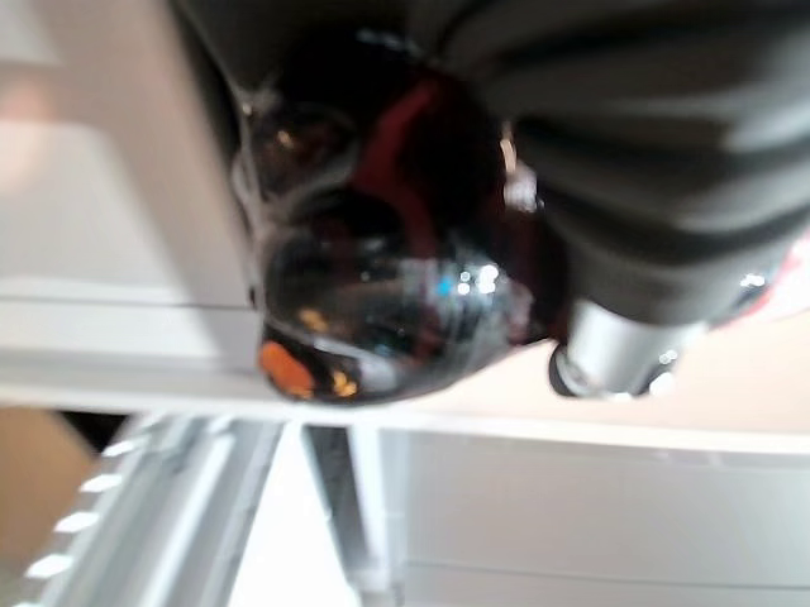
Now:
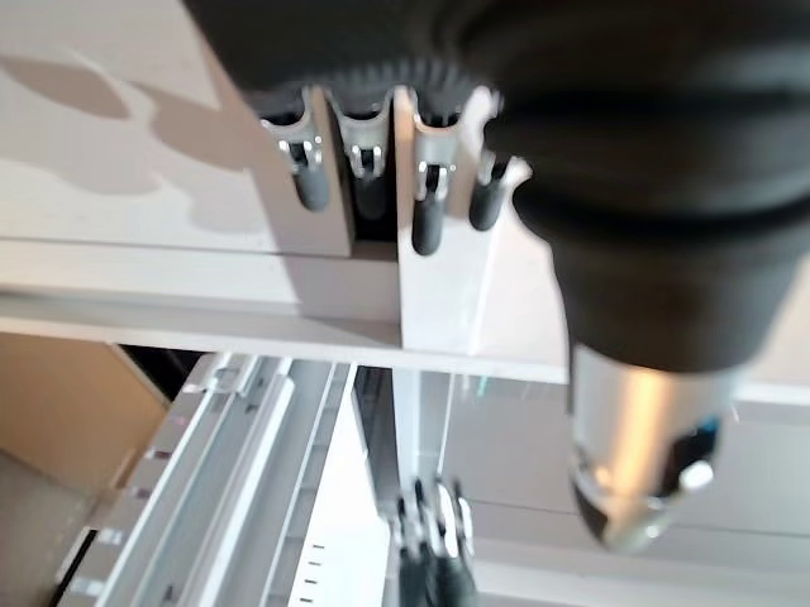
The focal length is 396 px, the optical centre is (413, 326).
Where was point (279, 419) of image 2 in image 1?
[210, 479]
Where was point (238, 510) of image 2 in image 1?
[149, 590]
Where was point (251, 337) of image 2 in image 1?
[167, 387]
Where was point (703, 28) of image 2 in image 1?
on the gripper
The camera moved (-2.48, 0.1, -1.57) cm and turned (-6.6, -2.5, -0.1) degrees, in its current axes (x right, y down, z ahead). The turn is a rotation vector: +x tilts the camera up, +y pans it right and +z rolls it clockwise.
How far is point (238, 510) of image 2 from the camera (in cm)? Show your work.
Match in image 1: (149, 590)
Lens distortion: small
Without the rotation = (149, 590) rotated by (6.6, 2.5, 0.1) degrees = (189, 522)
Disparity in x = 189 − 238 = -49 px
Pixels from centre = 189 − 413 = -224 px
Depth = (focal length × move right − pixels from centre × move ahead) / disparity = (396 × (-2.48) − (-224) × (-1.57)) / (-49) = (-982.08 − 351.68) / (-49) = -1333.76 / (-49) = 27.2 cm
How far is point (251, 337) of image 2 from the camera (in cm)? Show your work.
Match in image 1: (167, 387)
Lens distortion: small
Without the rotation = (167, 387) rotated by (6.6, 2.5, 0.1) degrees = (193, 340)
Disparity in x = 193 − 251 = -58 px
Pixels from centre = 193 − 413 = -220 px
Depth = (focal length × move right − pixels from centre × move ahead) / disparity = (396 × (-2.48) − (-220) × (-1.57)) / (-58) = (-982.08 − 345.4) / (-58) = -1327.48 / (-58) = 22.9 cm
